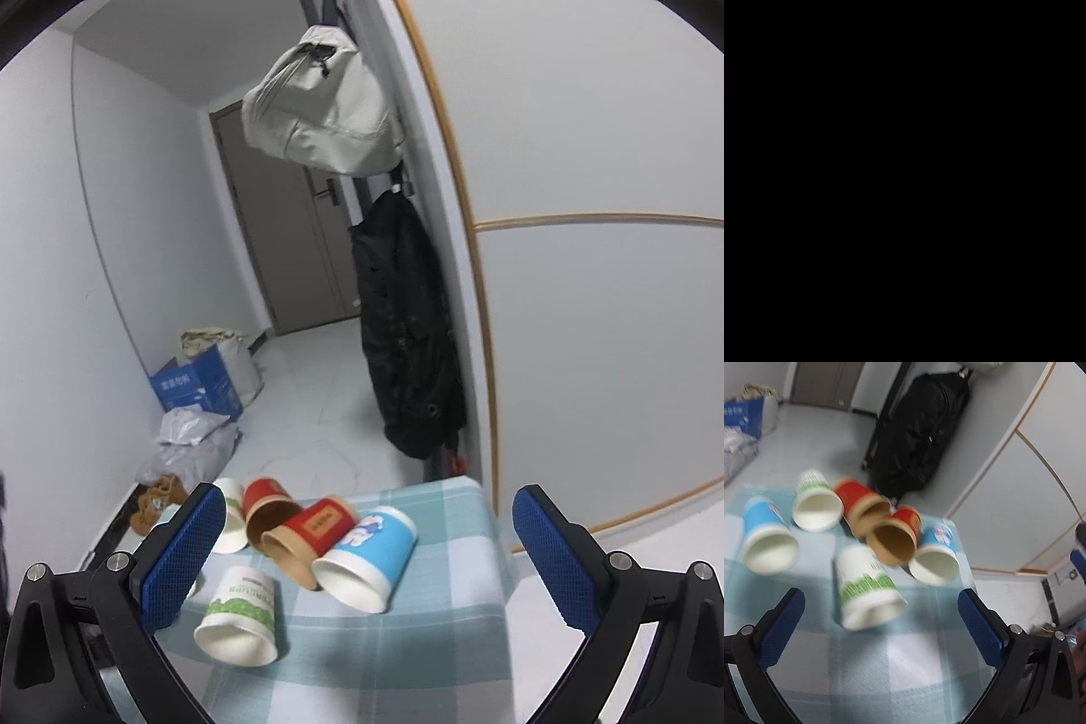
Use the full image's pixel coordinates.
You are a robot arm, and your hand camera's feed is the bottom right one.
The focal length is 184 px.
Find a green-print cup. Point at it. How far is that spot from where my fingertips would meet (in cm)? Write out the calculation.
Where the fingertips would meet: pixel (880, 588), depth ≈ 13.1 cm
Green-print cup: pixel (866, 587), depth ≈ 16.7 cm
Ahead = object depth - fingertip depth = 16.7 - 13.1 = 3.6 cm
Right of the fingertips ≈ -1.3 cm
Down from the fingertips ≈ 0.9 cm
Total distance = √(ahead² + right² + down²) = √(3.6² + (-1.3)² + 0.9²) = 3.9 cm
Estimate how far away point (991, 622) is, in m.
0.069
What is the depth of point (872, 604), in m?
0.153
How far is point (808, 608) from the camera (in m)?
0.189
